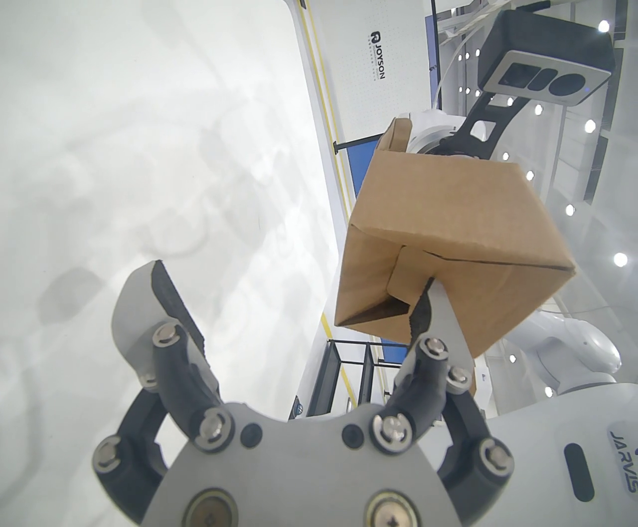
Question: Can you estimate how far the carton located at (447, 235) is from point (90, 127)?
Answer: Straight-line distance, point (90, 127) to the carton located at (447, 235): 21.3 cm.

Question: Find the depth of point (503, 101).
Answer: The distance from the camera to point (503, 101) is 17.4 cm.

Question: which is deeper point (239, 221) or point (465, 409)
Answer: Given point (239, 221) and point (465, 409), the farther one from the lens is point (239, 221).

